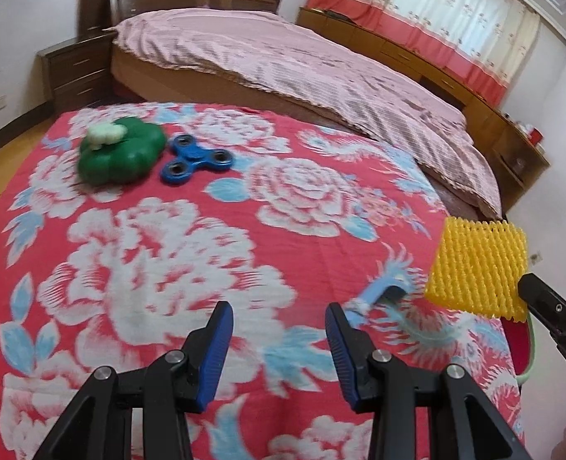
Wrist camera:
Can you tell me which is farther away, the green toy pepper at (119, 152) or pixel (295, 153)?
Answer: pixel (295, 153)
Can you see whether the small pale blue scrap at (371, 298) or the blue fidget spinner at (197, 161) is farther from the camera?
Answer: blue fidget spinner
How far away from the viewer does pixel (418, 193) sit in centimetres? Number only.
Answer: 31.9
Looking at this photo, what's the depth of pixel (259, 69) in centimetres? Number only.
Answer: 72.8
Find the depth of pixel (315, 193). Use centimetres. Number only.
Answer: 24.7
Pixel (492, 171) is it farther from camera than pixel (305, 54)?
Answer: Yes
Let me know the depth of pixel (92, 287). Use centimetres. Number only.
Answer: 13.1
